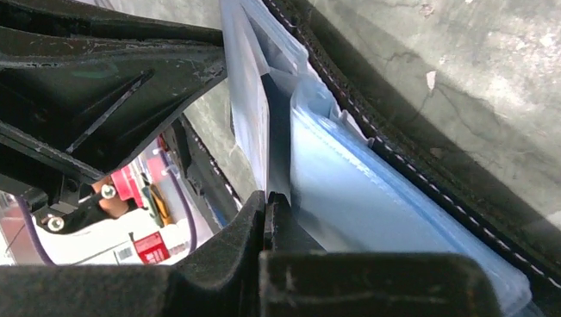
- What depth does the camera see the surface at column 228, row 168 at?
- 26.2 centimeters
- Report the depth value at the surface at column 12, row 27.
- 14.1 centimeters
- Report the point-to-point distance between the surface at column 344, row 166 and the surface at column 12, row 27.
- 13.6 centimeters
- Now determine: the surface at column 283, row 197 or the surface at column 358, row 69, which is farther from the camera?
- The surface at column 283, row 197
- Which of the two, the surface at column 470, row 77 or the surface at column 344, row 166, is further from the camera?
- The surface at column 344, row 166
